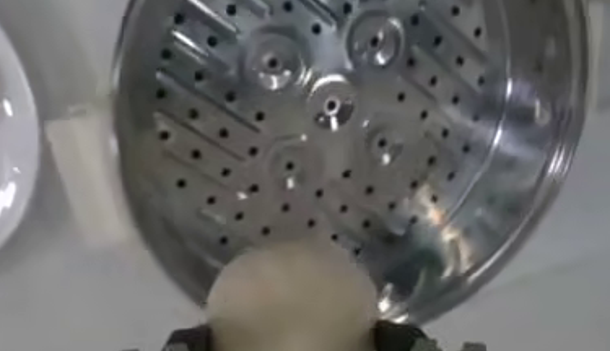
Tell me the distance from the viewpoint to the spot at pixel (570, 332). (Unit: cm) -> 60.2 cm
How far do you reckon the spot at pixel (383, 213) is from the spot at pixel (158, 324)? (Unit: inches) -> 11.6 in
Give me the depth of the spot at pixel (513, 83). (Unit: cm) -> 40.9 cm
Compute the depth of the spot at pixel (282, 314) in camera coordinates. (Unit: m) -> 0.224 m
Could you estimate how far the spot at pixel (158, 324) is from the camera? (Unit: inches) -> 22.3 in
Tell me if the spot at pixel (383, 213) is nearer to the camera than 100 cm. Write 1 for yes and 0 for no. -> 1
